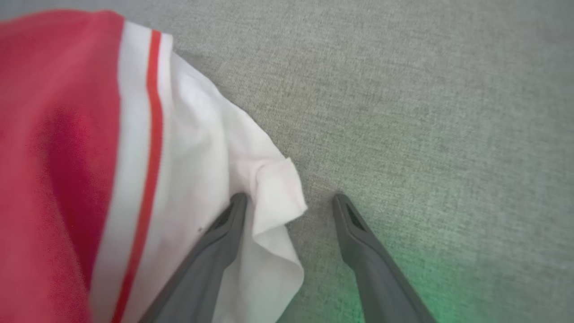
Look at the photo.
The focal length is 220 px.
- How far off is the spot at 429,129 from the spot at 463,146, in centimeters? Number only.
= 1.7
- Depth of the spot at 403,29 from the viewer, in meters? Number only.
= 0.133
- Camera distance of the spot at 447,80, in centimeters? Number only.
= 11.8
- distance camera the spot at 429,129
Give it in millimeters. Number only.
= 109
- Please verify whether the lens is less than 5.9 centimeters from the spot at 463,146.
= no
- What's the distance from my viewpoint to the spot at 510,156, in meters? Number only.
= 0.103
